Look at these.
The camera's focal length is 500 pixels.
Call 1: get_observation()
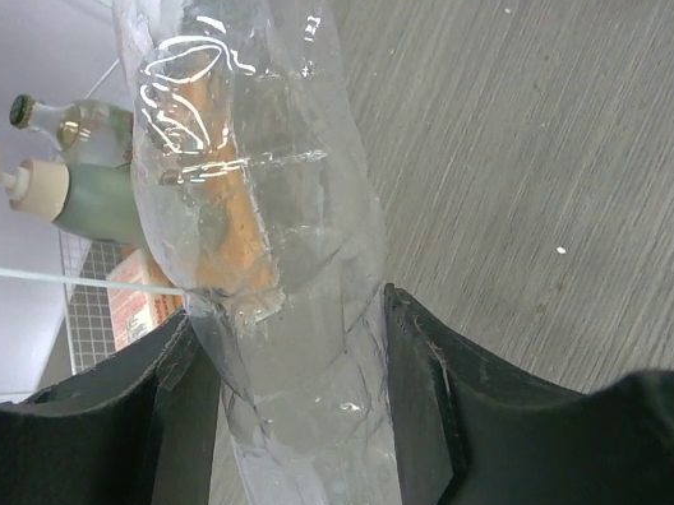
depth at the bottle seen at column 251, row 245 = 10 centimeters
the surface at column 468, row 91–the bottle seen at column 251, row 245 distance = 30 centimeters
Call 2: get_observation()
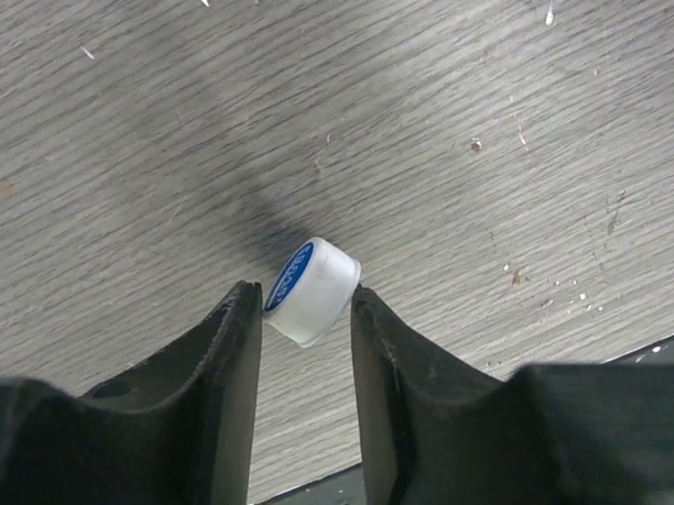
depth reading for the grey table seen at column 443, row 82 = 14 centimeters
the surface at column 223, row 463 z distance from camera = 8 centimeters
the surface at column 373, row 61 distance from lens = 14 centimeters
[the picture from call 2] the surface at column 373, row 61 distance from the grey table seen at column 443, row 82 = 2 centimeters
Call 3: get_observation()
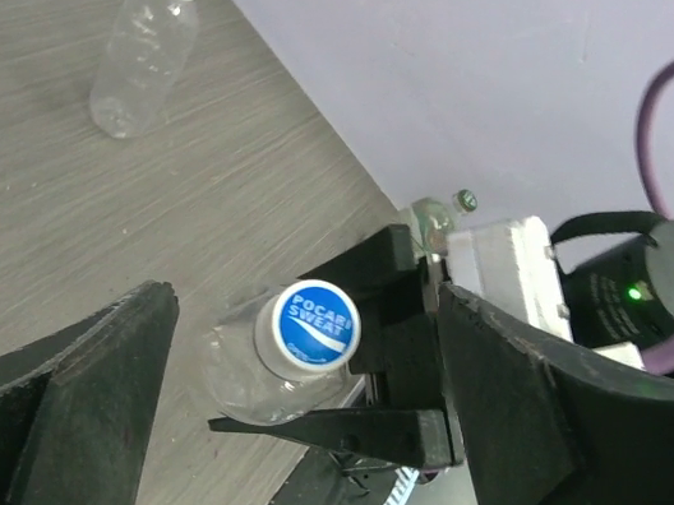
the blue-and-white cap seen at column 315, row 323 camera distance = 16 centimeters
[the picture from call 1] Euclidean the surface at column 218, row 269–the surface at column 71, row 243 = 55 centimeters
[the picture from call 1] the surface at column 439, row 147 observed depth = 36 centimeters
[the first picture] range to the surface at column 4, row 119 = 54 centimeters
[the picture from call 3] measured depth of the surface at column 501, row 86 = 65 centimeters
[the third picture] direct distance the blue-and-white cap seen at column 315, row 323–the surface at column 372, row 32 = 63 centimeters
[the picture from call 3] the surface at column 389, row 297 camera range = 25 centimeters
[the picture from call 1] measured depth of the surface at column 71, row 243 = 57 centimeters
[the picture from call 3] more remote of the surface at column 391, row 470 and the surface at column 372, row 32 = the surface at column 372, row 32
